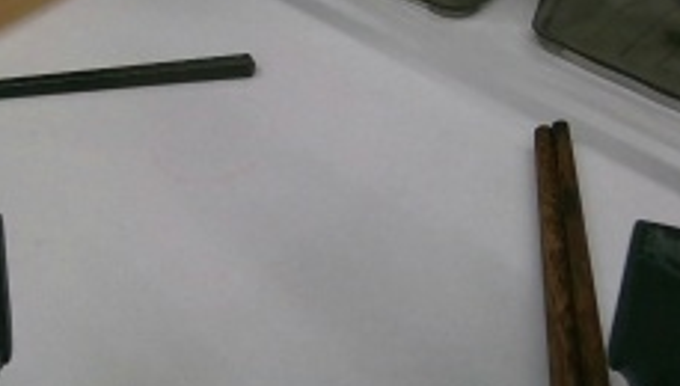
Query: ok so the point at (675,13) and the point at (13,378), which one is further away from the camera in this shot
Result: point at (675,13)
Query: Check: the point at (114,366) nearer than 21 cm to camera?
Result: yes
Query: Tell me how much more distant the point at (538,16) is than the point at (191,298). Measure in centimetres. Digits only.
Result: 6.1
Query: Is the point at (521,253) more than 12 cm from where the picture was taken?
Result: yes
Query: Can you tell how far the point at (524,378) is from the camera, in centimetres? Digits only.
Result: 14.7
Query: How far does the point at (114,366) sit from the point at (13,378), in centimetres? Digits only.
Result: 2.5
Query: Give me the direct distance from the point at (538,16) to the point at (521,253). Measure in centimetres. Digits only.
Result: 9.0
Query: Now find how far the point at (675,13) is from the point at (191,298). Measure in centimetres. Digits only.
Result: 15.1
